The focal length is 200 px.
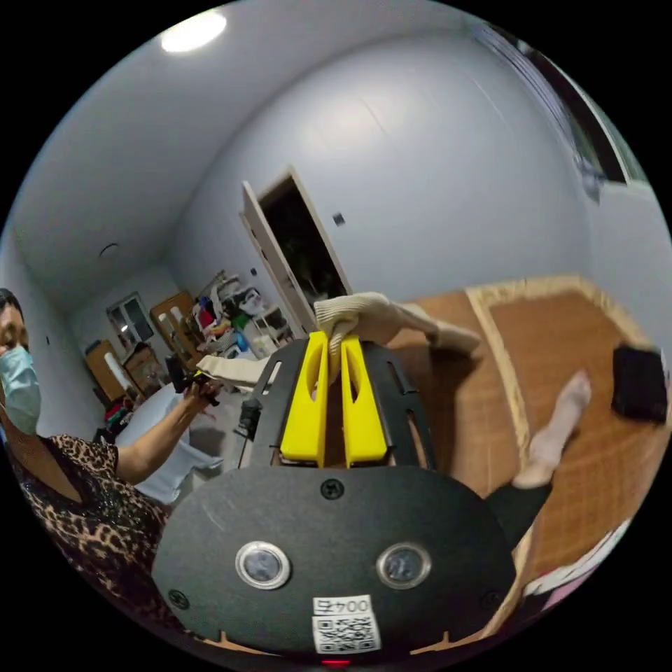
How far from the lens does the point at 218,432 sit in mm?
2172

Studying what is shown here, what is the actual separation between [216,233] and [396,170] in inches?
114.60

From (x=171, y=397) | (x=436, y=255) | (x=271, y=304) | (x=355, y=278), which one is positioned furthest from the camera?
(x=271, y=304)

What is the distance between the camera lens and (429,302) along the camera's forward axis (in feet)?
4.674

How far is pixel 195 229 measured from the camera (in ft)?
9.082

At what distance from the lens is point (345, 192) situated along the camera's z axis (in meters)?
1.682

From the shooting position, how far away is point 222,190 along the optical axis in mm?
2131

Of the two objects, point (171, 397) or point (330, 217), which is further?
point (330, 217)

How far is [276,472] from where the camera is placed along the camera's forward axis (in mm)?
48

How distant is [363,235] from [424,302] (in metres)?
1.012

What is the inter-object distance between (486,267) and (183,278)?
18.594 ft

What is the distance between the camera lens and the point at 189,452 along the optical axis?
1.106 m

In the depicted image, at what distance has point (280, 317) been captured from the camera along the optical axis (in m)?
2.993

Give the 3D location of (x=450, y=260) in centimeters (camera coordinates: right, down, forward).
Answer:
(110.1, -80.4, 163.8)

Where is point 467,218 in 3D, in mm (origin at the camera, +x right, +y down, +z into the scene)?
(1174, -1118, 1326)

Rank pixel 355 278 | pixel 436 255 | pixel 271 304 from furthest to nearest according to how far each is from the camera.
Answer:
pixel 271 304, pixel 355 278, pixel 436 255

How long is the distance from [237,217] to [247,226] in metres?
0.224

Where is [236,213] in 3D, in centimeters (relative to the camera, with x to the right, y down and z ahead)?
(-150.0, -189.6, 231.5)

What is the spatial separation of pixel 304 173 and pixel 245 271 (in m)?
1.797

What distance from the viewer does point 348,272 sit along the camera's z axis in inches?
86.28

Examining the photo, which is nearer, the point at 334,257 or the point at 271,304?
the point at 334,257

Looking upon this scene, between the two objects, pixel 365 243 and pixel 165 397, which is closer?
pixel 165 397

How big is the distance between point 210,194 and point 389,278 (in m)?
3.122
